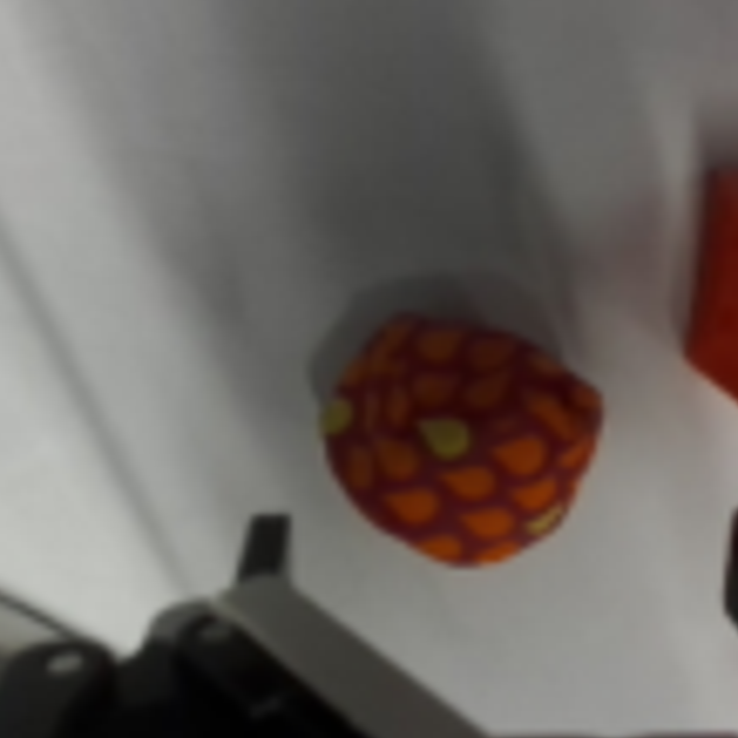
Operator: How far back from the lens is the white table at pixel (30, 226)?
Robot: 0.227m.
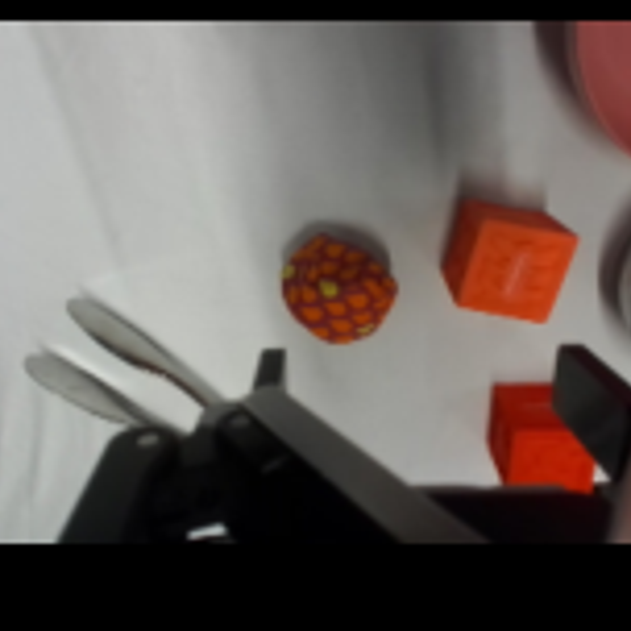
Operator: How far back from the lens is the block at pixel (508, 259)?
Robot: 0.286m.
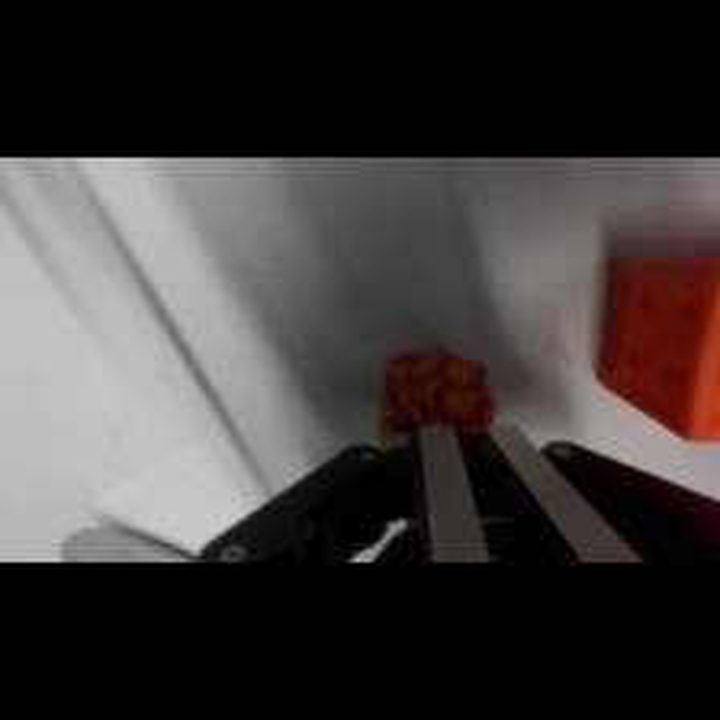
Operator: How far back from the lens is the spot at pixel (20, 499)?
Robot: 0.196m.
